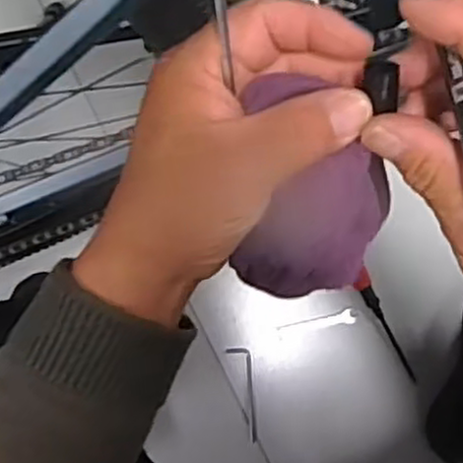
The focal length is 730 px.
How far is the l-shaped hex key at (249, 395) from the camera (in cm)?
92.1
